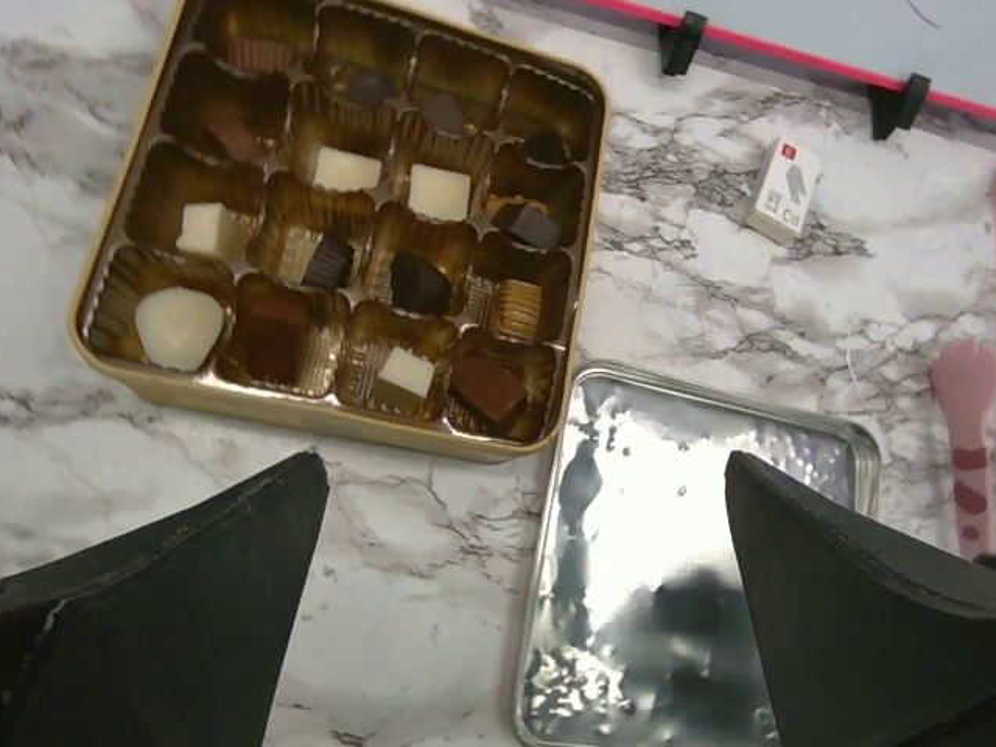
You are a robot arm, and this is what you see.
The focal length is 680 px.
If this photo were printed as a transparency, would the small white staple box seen at 789,171 appear on the left or right when viewed face-down?
A) right
B) left
B) left
Which side of the image centre has room free of the gold tin seen at 231,86, right or left?
A) left
B) right
B) right
Suppose the image were accidentally flipped top-to-bottom. On which side of centre would the gold tin seen at 231,86 then be, left or right?
A) left
B) right
A) left
